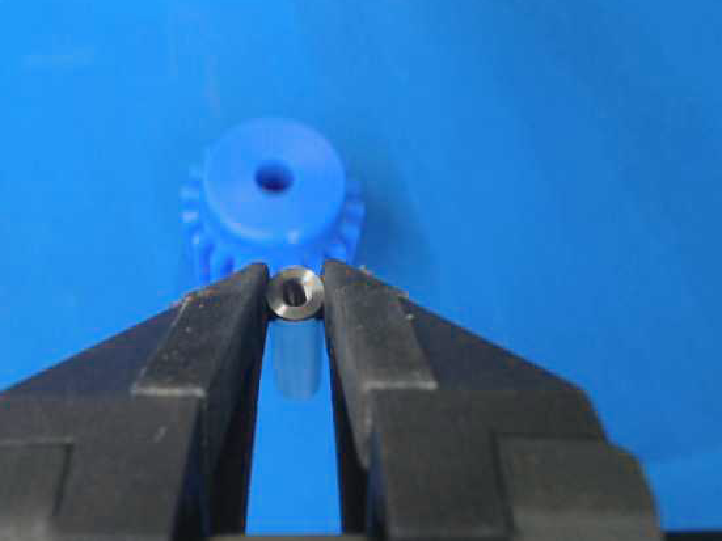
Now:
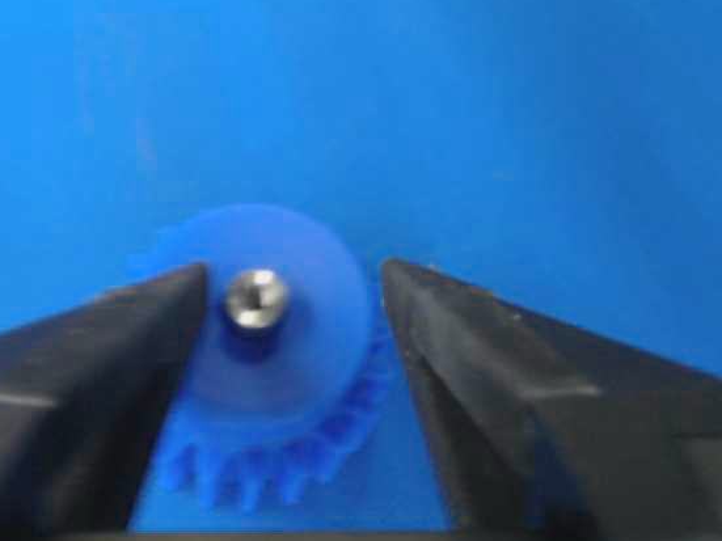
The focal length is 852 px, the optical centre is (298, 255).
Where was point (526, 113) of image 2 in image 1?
[437, 118]
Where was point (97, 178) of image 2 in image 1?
[164, 150]
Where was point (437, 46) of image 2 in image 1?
[382, 77]
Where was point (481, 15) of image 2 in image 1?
[411, 58]
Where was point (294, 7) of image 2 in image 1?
[290, 52]
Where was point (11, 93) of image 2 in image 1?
[111, 99]
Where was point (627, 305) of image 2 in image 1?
[495, 232]
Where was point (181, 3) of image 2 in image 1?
[218, 48]
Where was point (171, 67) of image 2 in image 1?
[211, 86]
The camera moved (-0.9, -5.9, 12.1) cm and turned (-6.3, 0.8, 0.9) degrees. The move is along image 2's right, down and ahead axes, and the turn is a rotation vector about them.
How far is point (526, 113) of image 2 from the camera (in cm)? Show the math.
Same point in image 1: (437, 118)
Lens distortion: small
Without the rotation = (437, 118) rotated by (6.3, -0.8, -0.9) degrees = (425, 18)
Disparity in x = 425 - 526 = -101 px
Pixels from centre = 425 - 298 = 127 px
Depth = (focal length * move right - pixels from centre * move ahead) / disparity = (852 * (-0.9) - 127 * 12.1) / (-101) = (-766.8 - 1536.7) / (-101) = -2303.5 / (-101) = 22.8 cm
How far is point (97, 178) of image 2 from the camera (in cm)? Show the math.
Same point in image 1: (164, 150)
Lens distortion: small
Without the rotation = (164, 150) rotated by (6.3, -0.8, -0.9) degrees = (147, 55)
Disparity in y = 55 - 178 = -123 px
Pixels from centre = 55 - 255 = -200 px
Depth = (focal length * move down - pixels from centre * move ahead) / disparity = (852 * (-5.9) - (-200) * 12.1) / (-123) = (-5026.8 - (-2420)) / (-123) = -2606.8 / (-123) = 21.2 cm
